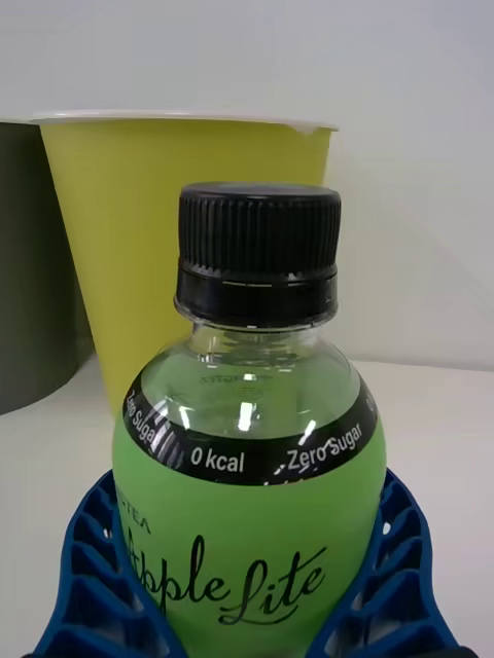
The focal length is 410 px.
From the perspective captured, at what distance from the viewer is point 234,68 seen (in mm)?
358

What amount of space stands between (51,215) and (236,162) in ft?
0.613

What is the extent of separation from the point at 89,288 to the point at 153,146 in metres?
0.117

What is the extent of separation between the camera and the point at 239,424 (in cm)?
8.3

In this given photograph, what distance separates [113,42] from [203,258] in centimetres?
39.0

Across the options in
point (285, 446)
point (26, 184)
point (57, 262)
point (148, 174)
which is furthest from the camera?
point (57, 262)

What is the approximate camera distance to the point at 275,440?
0.082 meters

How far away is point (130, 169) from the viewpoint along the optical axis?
0.694 feet

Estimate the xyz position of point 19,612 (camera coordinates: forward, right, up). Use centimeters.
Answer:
(19.8, -11.1, -13.9)

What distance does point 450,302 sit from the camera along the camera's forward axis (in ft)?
1.367

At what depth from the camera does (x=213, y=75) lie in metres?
0.362

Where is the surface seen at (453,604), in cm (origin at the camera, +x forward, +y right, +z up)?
(20.7, 10.9, -14.1)

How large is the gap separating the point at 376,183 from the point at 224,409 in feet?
1.174

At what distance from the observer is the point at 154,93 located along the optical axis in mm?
375

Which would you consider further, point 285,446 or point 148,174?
point 148,174

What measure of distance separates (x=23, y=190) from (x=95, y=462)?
20.5cm

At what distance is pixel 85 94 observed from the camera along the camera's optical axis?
0.384m

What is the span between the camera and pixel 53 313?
1.169 ft

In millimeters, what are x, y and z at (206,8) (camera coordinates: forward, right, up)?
(343, -31, 278)

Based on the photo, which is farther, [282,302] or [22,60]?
[22,60]

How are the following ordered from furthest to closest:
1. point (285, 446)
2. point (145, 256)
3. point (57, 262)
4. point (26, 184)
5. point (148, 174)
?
point (57, 262)
point (26, 184)
point (145, 256)
point (148, 174)
point (285, 446)

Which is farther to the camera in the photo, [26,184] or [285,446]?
[26,184]

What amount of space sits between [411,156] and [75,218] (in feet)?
0.970
